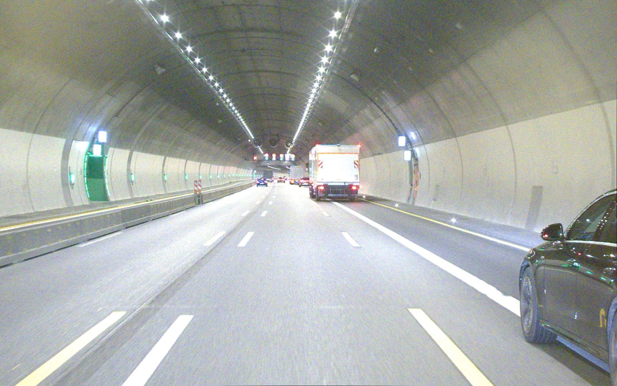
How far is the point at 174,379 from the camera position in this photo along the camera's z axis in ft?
26.8

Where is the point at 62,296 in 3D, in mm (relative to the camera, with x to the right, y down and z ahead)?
(-2967, 1295, 13382)

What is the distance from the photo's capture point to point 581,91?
80.0 feet

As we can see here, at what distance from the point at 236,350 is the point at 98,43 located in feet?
106

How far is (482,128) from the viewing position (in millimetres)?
38554

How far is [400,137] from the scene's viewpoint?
64.9 meters

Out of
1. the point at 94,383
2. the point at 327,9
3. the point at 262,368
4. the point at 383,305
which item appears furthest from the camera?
the point at 327,9

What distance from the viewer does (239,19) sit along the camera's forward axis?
4619cm

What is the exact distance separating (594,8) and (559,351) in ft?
41.0

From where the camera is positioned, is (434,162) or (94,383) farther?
(434,162)

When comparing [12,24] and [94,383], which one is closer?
[94,383]

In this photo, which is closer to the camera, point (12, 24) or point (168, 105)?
point (12, 24)

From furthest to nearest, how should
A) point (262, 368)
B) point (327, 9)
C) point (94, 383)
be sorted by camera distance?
point (327, 9)
point (262, 368)
point (94, 383)

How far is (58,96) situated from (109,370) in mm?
34758

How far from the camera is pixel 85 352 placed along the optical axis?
9.29 metres

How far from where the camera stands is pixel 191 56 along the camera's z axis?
178ft

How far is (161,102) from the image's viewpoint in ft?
209

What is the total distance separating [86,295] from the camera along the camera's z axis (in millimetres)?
13766

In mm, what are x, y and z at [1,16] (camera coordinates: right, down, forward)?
(-8198, -4608, 29634)

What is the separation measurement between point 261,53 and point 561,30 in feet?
122

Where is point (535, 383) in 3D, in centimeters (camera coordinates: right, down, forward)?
(173, 146, 833)

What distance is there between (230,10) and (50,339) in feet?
114

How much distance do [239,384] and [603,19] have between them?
14.5m
